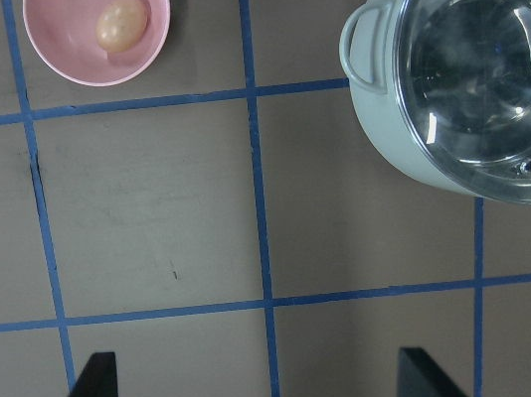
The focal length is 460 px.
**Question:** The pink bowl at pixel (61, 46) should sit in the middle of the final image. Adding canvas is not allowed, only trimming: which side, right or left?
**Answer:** right

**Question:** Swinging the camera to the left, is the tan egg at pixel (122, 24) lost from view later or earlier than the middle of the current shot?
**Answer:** later

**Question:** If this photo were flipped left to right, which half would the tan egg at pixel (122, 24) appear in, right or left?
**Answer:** right

